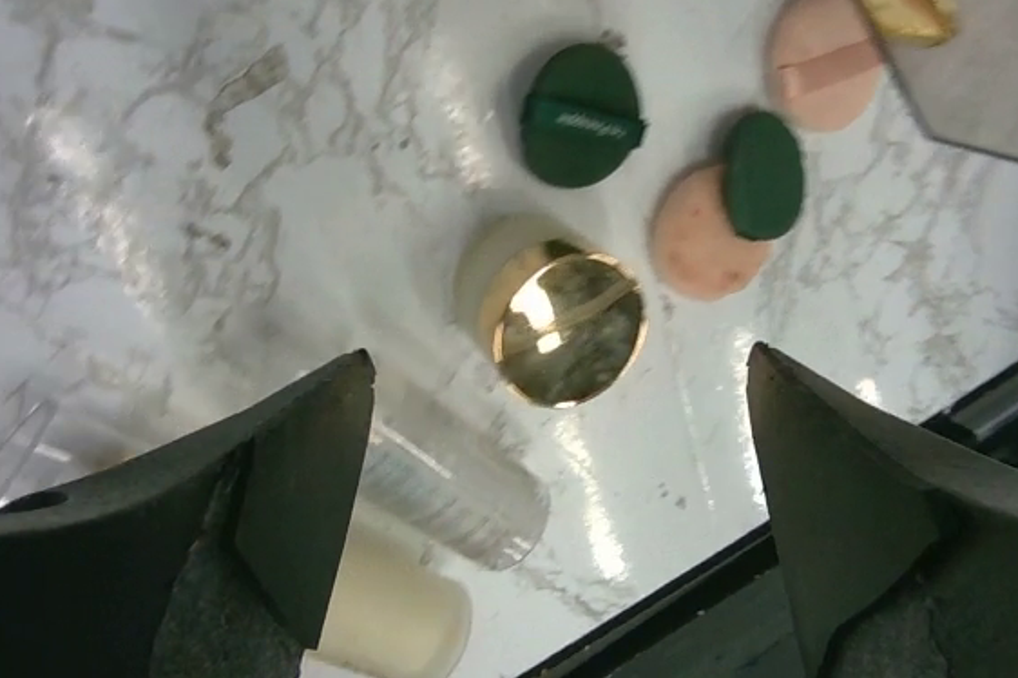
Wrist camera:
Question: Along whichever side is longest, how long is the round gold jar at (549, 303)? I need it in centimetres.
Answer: About 7.2 cm.

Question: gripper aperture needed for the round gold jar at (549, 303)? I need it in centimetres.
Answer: About 4.9 cm.

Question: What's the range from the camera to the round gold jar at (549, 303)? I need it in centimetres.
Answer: About 22.8 cm.

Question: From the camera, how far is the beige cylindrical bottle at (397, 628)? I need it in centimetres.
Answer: About 25.8 cm.

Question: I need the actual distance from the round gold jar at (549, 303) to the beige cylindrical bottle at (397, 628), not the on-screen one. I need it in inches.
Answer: About 5.4 in.

